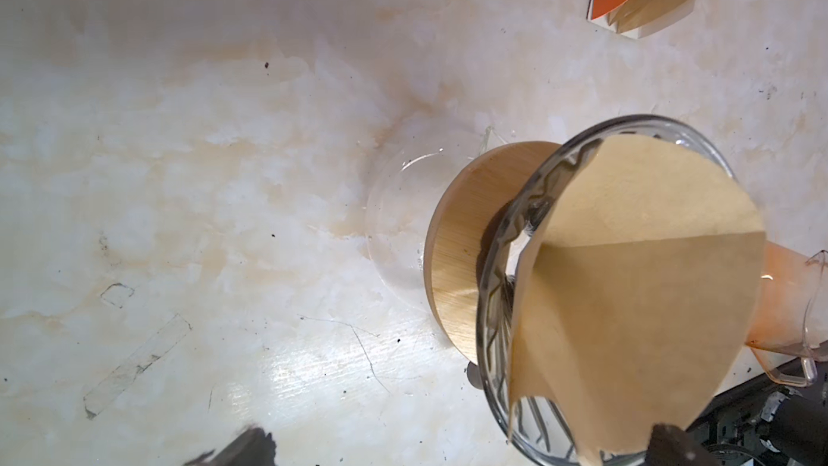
1. Which of the wooden collar or the brown paper coffee filter would come nearer the other if slid rightward in the camera's view? Format: JSON
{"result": "the wooden collar"}
2. In the horizontal range covered by the wooden collar and the brown paper coffee filter, is the wooden collar at the left or right end? Format: JSON
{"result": "left"}
